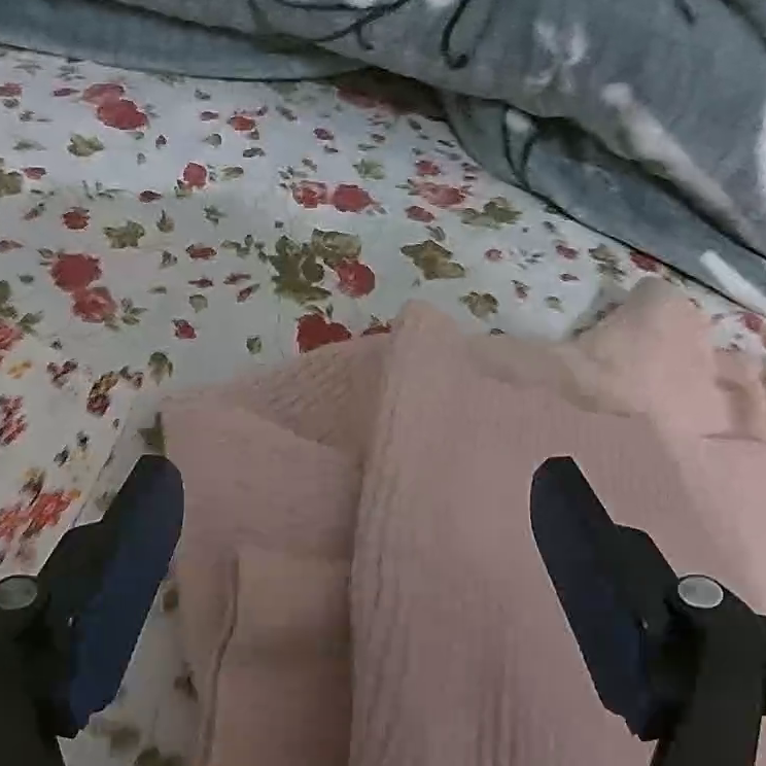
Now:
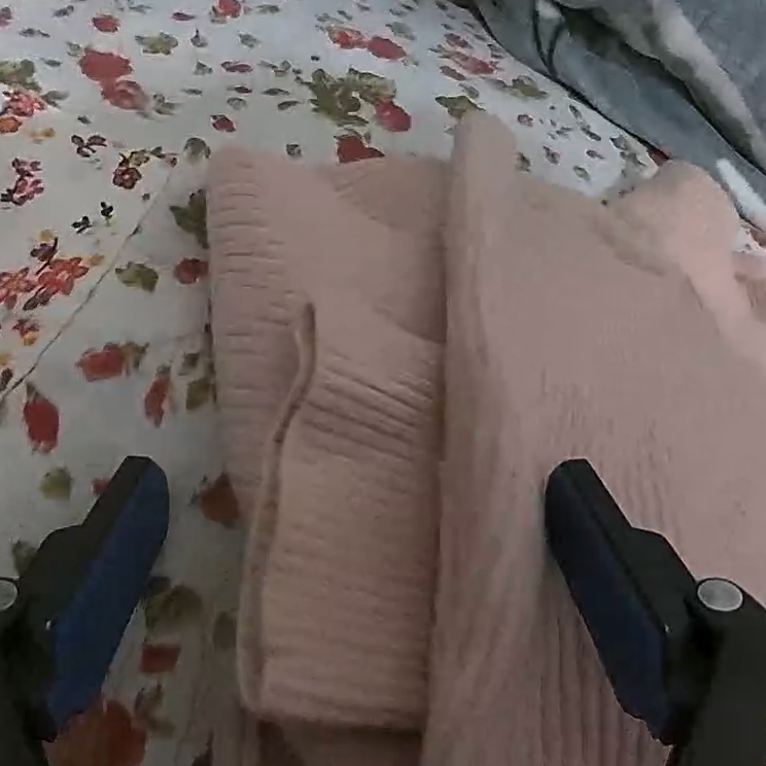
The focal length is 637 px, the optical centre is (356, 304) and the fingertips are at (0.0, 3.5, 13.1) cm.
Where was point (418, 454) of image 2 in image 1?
[335, 674]
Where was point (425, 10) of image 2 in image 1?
[396, 136]
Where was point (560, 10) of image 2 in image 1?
[531, 120]
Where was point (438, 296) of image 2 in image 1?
[353, 516]
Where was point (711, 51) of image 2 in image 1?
[685, 151]
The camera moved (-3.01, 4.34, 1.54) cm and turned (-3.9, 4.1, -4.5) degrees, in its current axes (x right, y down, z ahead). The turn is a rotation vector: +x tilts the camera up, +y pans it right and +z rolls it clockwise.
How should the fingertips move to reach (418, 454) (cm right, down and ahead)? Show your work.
Match in image 1: (335, 674)
Lens distortion: too large to triangulate
Depth ≈ 10.7 cm
Right of the camera = (x − centre x) × depth ÷ focal length = (418 − 356) × 10.7 ÷ 637 = 1.0 cm
Down from the camera = (y − centre y) × depth ÷ focal length = (454 − 304) × 10.7 ÷ 637 = 2.5 cm
Offset = (right, down, depth) − fingertips = (1.0, 2.5, 10.7) − (0.0, 3.5, 13.1) = (1.0, -1.0, -2.4) cm
If I closed now, would that point be between the fingertips? maybe
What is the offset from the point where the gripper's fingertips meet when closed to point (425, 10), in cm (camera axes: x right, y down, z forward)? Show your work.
Match in image 1: (396, 136)
Lens distortion: too large to triangulate
Depth ≈ 29.5 cm
Right of the camera ≈ 3.5 cm
Down from the camera ≈ -14.8 cm
Offset = (right, down, depth) − fingertips = (3.5, -14.8, 29.5) − (0.0, 3.5, 13.1) = (3.5, -18.3, 16.4) cm
If I closed now, would that point be between the fingertips? no
